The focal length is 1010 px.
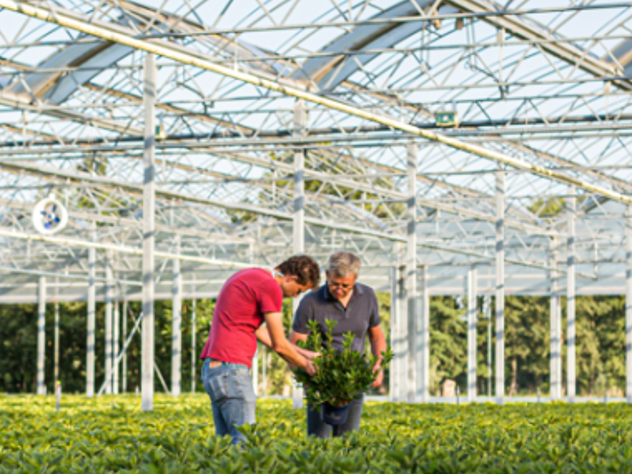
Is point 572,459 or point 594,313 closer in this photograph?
point 572,459

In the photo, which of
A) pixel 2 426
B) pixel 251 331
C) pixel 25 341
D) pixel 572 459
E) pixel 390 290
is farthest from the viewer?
pixel 25 341

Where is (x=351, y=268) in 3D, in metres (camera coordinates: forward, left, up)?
(7.15, -0.25, -0.22)

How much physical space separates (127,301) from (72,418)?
27.1m

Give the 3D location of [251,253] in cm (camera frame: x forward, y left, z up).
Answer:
(3049, 194, -51)

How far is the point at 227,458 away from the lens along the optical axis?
16.6 ft

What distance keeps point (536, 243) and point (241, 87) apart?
17719 millimetres

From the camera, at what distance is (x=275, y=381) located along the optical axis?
37.7 m

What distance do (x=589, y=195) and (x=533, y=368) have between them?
1998 cm

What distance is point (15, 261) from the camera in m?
36.0

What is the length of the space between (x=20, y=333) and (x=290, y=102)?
27063 mm

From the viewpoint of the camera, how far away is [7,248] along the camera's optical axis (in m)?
35.5

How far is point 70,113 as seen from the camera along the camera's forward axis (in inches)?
846

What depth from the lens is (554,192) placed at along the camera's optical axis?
30.2 metres

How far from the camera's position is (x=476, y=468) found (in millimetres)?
4839

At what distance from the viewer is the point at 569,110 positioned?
797 inches

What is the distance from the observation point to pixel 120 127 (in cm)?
2307

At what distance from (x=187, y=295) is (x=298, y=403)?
14698mm

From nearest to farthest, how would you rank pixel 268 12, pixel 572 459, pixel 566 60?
pixel 572 459
pixel 268 12
pixel 566 60

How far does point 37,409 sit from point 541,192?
66.0 ft

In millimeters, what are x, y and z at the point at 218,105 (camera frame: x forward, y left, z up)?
(22266, 2141, 2877)

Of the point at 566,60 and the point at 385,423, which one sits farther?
the point at 566,60

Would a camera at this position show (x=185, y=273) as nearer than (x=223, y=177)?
No
